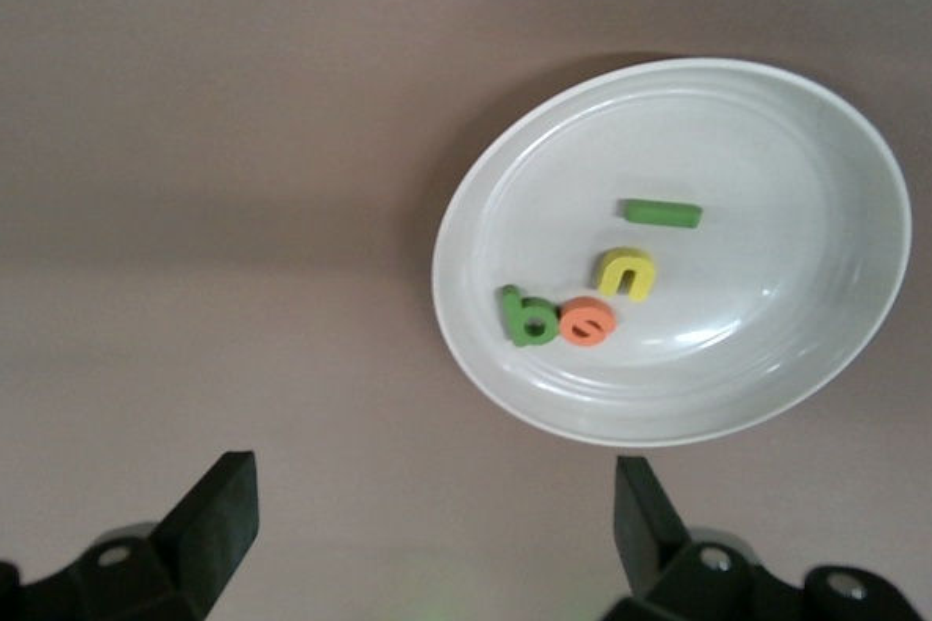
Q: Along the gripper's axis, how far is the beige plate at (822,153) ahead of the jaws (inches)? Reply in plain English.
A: For the fingertips to be even with the beige plate at (822,153), the arm must advance 3.3 in.
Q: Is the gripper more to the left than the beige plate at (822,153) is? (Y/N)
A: Y
